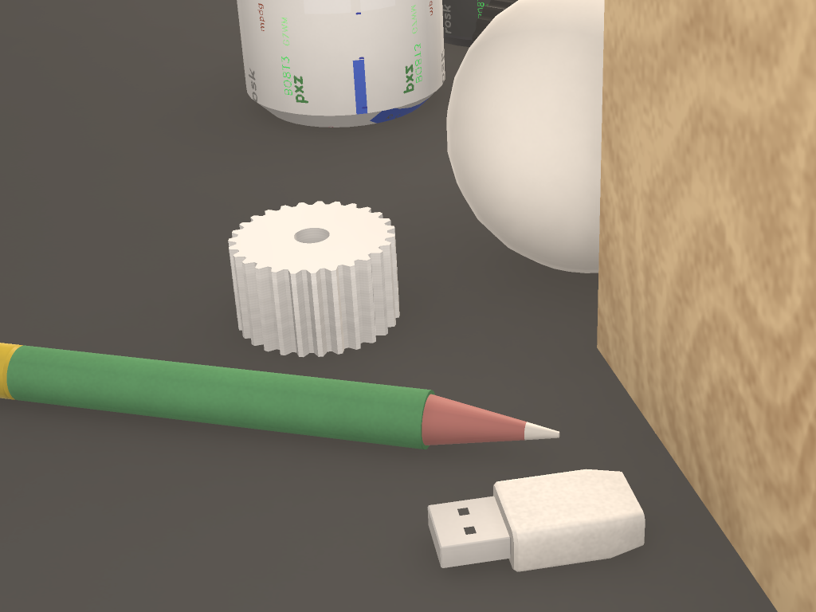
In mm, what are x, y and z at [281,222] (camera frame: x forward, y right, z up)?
(306, -28, 19)

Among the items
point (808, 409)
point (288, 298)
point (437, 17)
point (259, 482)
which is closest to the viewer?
point (808, 409)

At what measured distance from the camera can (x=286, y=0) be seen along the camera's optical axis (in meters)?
0.39

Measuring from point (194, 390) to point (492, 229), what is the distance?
0.08 m

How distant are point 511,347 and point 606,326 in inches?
0.86

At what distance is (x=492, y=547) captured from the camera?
22.5 cm

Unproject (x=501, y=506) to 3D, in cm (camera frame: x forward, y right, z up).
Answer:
(23.1, 1.6, -3.4)

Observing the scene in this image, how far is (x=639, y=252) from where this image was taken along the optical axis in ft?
0.84

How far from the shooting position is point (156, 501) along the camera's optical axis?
25.0cm

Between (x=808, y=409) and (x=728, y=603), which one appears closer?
(x=808, y=409)

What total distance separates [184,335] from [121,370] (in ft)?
0.11

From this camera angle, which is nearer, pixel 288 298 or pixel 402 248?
pixel 288 298

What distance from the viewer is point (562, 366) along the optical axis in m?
0.28

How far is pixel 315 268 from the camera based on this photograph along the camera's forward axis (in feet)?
0.93

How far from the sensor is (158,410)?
0.882 ft

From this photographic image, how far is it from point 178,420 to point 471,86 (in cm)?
9.6

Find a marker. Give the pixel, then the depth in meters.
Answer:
(252, 399), 0.262 meters

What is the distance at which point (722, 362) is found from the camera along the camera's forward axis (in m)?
0.22
